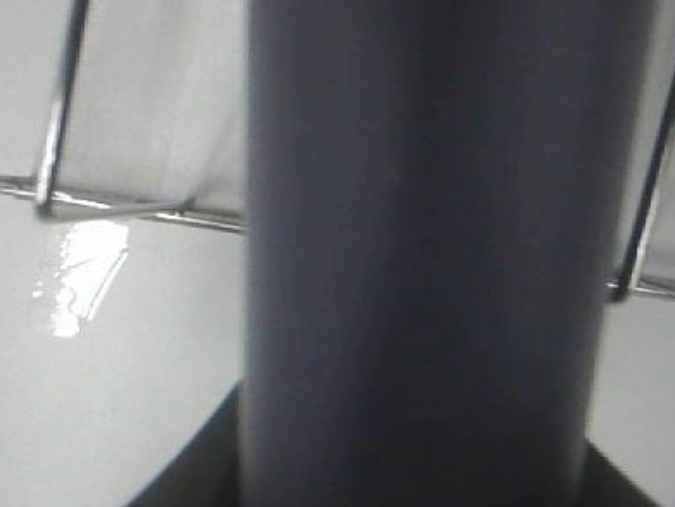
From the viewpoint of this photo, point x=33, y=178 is 21.7cm away.
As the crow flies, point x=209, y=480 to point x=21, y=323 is 14.7cm.
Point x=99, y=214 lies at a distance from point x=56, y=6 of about 5.2cm.
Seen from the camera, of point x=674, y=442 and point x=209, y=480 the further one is point x=674, y=442.
